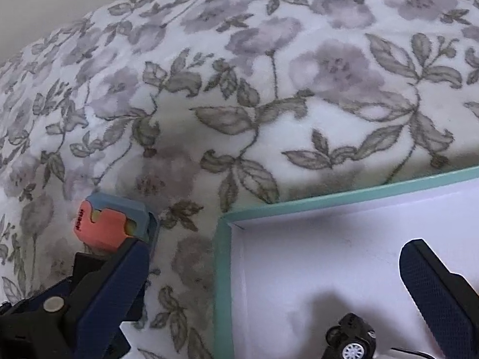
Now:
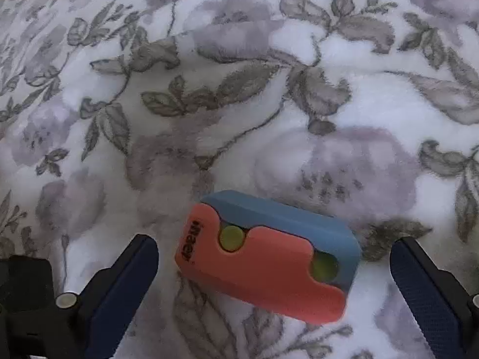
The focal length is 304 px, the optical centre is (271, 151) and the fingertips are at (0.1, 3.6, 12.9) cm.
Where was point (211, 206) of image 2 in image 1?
[88, 201]
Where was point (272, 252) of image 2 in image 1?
[109, 221]
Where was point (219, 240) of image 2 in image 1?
[90, 217]
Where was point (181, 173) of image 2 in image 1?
[86, 188]
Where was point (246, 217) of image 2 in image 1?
[102, 204]
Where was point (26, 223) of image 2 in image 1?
[14, 231]
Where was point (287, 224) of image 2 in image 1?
[116, 206]
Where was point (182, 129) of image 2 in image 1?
[87, 163]
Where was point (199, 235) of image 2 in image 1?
[83, 216]
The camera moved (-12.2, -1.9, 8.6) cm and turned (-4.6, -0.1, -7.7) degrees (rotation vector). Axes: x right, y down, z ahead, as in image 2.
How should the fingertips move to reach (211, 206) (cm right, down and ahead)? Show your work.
Match in image 1: (88, 201)
Lens distortion: too large to triangulate
Depth ~ 12.1 cm
Right of the camera = (x - centre x) * depth / focal length = (211 - 271) * 12.1 / 304 = -2.4 cm
Down from the camera = (y - centre y) * depth / focal length = (206 - 151) * 12.1 / 304 = 2.2 cm
From the fingertips = (right, down, depth) - fingertips = (-2.4, 2.2, 12.1) - (0.1, 3.6, 12.9) = (-2.5, -1.4, -0.8) cm
Between the fingers? maybe
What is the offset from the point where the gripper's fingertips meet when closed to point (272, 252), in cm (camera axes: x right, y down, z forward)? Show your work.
Match in image 1: (109, 221)
Lens distortion: too large to triangulate
Depth ~ 10.9 cm
Right of the camera ~ 0.0 cm
Down from the camera ~ 3.8 cm
From the fingertips = (right, down, depth) - fingertips = (0.0, 3.8, 10.9) - (0.1, 3.6, 12.9) = (-0.1, 0.2, -2.0) cm
Between the fingers? yes
